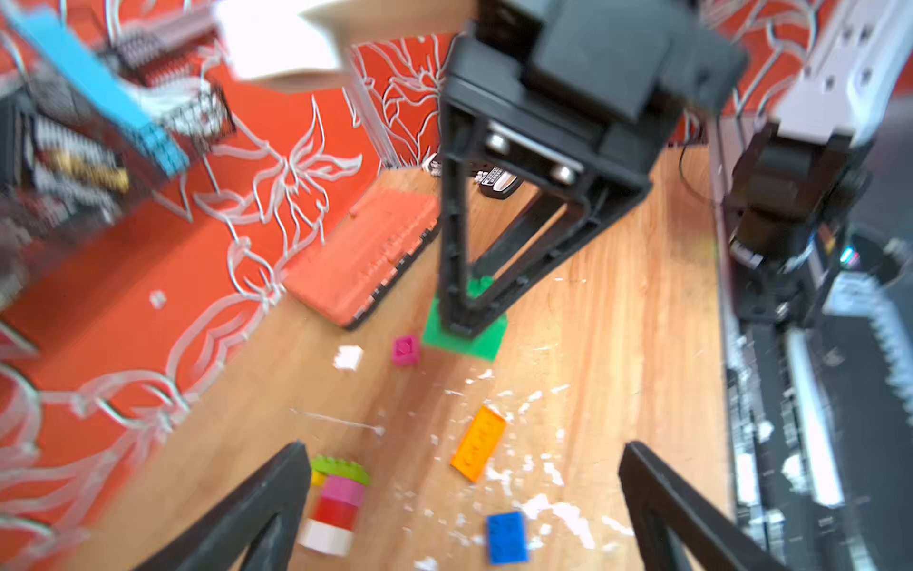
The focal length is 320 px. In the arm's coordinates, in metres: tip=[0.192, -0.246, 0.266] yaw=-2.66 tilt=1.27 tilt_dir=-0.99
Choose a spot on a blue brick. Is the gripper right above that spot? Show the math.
Blue brick: pixel (505, 526)
Where the gripper would land: (556, 559)
Error right in the image ≈ -0.039 m
Error up in the image ≈ 0.022 m
Image right, in the arm's axes = (cos(yaw), sin(yaw)) = (cos(-2.66), sin(-2.66)) = (-0.886, -0.463)
Image up, in the arm's axes = (-sin(yaw), cos(yaw)) = (0.463, -0.886)
Move = error right × image right + error up × image up = -0.039 × (-0.886, -0.463) + 0.022 × (0.463, -0.886) = (0.045, -0.001) m
Goal = tip + move = (0.192, -0.246) + (0.045, -0.001) = (0.237, -0.247) m
Distance to move = √(0.045² + (-0.001)²) = 0.045 m
Lined up (within 0.02 m)? 0.045 ≥ 0.02, so no
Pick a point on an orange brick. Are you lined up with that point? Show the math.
Orange brick: pixel (486, 429)
Where the gripper would land: (556, 559)
Error right in the image ≈ -0.053 m
Error up in the image ≈ 0.104 m
Image right, in the arm's axes = (cos(yaw), sin(yaw)) = (cos(-2.66), sin(-2.66)) = (-0.886, -0.463)
Image up, in the arm's axes = (-sin(yaw), cos(yaw)) = (0.463, -0.886)
Move = error right × image right + error up × image up = -0.053 × (-0.886, -0.463) + 0.104 × (0.463, -0.886) = (0.095, -0.068) m
Goal = tip + move = (0.192, -0.246) + (0.095, -0.068) = (0.287, -0.314) m
Distance to move = √(0.095² + (-0.068)²) = 0.117 m
Lined up (within 0.02 m)? 0.117 ≥ 0.02, so no
